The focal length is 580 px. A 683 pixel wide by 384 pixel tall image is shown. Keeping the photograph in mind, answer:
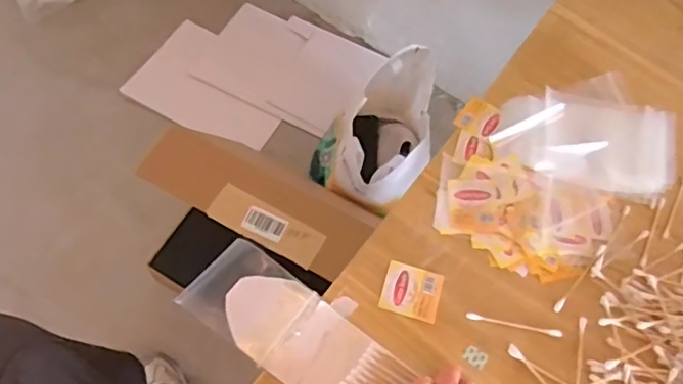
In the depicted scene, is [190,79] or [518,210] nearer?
[518,210]

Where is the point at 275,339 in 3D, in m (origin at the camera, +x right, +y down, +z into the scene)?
(-0.048, 0.108, 0.425)

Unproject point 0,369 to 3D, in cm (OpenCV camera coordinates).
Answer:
(-26.8, 13.9, 45.5)

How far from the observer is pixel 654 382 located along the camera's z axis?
1.436 ft

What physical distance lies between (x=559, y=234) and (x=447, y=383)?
16.4 cm

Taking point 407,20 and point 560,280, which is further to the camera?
point 407,20

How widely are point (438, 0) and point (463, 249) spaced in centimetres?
96.0

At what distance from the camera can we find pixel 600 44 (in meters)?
0.598

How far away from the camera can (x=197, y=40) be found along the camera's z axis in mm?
1436

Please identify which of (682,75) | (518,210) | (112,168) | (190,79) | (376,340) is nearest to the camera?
(376,340)

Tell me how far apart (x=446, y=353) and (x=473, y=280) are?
0.209 feet

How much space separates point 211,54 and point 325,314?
113.7 cm

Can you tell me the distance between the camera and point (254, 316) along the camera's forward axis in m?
0.434

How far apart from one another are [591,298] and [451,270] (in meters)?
0.113

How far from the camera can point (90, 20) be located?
65.66 inches

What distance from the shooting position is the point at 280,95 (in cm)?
144.5

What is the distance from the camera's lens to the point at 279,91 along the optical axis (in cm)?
144.2

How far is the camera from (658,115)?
1.709 feet

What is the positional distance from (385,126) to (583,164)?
2.088ft

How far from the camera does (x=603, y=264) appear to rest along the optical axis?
48.3 cm

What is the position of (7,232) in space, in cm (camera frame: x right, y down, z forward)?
(-73.1, 8.8, 127.0)

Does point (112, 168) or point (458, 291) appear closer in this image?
point (458, 291)

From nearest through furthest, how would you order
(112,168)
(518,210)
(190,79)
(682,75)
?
1. (518,210)
2. (682,75)
3. (112,168)
4. (190,79)
